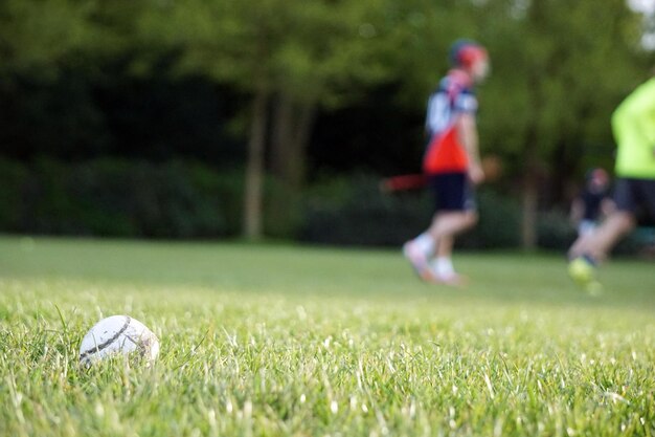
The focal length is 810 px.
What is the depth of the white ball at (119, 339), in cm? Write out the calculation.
Edges: (79, 348), (159, 344)
Real span ≈ 25.2 cm
Apparent span = √((159 - 79)² + (348 - 344)²) = 80 px
Distance from the camera = focal length · real span / apparent span = 810 · 25.2 / 80 = 255.2 cm
